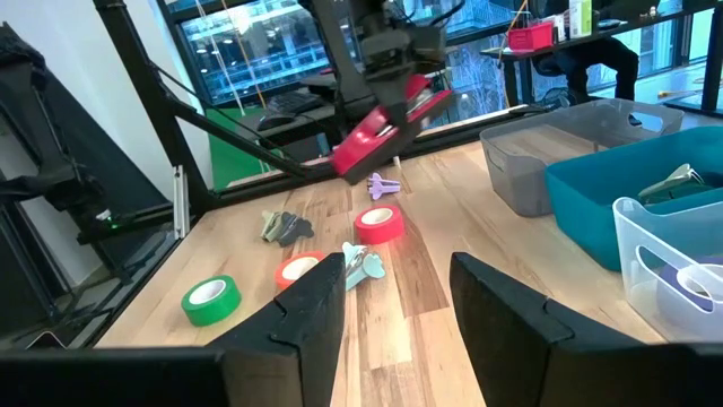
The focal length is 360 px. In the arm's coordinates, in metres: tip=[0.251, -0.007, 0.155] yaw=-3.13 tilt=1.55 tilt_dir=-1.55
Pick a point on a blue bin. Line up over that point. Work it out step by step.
Blue bin: at (606, 175)
Going straight down, the gripper lands: below the picture
Offset right in the picture ≈ 0.228 m
Offset up in the picture ≈ 0.289 m
Picture right, in the arm's axes = (cos(yaw), sin(yaw)) = (cos(-3.13), sin(-3.13)) = (-1.000, -0.012)
Picture up, in the arm's axes = (-sin(yaw), cos(yaw)) = (0.012, -1.000)
Move = offset right × picture right + offset up × picture up = 0.228 × (-1.000, -0.012) + 0.289 × (0.012, -1.000) = (-0.225, -0.292) m
Target = tip + move = (0.251, -0.007) + (-0.225, -0.292) = (0.026, -0.299) m
Length of the move = √((-0.225)² + (-0.292)²) = 0.369 m
Lined up before moving (within 0.02 m)? 0.369 ≥ 0.02, so no
